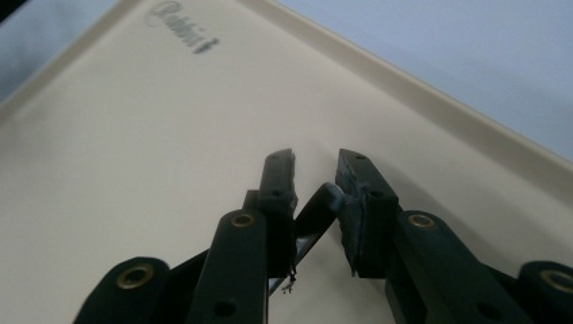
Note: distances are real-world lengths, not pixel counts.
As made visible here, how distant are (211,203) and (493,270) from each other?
4.80 inches

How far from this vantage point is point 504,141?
0.107 meters

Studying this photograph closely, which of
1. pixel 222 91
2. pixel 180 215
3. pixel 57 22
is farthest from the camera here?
pixel 57 22

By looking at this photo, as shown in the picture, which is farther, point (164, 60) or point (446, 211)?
point (164, 60)

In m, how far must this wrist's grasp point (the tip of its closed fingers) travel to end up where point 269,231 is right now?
0.039

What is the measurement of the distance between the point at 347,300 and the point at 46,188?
218 millimetres

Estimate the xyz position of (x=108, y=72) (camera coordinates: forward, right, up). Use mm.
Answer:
(242, -147, 74)

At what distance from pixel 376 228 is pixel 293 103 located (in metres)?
0.099

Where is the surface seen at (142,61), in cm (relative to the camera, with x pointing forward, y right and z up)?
(23.1, -11.4, 7.9)

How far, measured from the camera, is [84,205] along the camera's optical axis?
0.608 ft

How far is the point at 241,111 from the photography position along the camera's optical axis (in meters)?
0.171

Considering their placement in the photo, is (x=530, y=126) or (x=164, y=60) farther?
(x=164, y=60)

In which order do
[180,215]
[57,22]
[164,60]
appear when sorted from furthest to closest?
[57,22] > [164,60] > [180,215]

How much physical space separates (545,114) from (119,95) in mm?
256

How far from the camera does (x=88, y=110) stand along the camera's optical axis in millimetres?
230

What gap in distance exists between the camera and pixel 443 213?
0.366ft

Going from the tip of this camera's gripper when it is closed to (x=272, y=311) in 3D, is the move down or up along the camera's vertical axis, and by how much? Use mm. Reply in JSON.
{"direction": "down", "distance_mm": 54}

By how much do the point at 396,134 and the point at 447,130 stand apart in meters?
0.020

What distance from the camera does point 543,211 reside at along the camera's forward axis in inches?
3.95

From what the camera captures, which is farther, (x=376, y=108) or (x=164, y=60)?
(x=164, y=60)

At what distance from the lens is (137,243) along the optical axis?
158mm

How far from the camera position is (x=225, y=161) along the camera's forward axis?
160mm

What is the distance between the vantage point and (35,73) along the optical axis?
0.961 ft

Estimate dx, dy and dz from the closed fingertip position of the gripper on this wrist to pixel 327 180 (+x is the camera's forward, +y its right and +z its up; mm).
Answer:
(22, 10, -2)

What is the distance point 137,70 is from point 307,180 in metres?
0.174

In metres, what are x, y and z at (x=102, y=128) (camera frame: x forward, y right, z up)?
(0.213, -0.135, 0.024)

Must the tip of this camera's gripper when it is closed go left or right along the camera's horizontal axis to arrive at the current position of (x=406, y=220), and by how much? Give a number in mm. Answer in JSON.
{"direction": "right", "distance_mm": 21}
